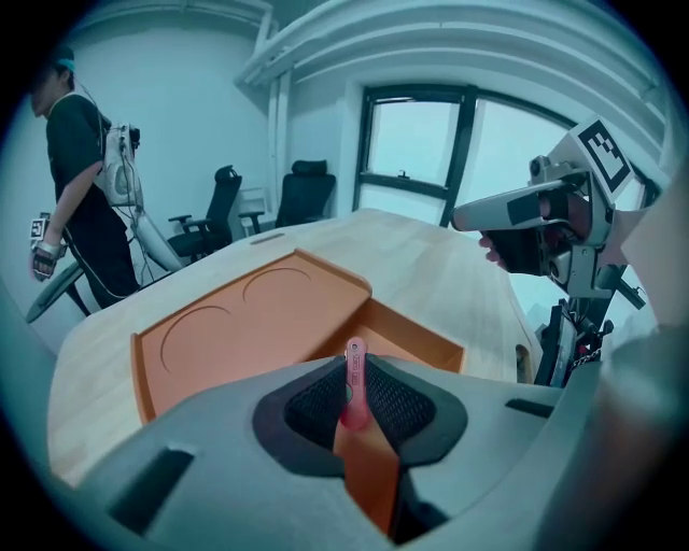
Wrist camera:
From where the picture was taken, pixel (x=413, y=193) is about 126.5 centimetres away.
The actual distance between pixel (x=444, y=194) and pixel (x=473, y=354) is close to 130.0 centimetres.
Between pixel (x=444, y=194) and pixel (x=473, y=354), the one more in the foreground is pixel (x=473, y=354).
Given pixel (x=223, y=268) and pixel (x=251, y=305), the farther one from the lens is pixel (x=223, y=268).
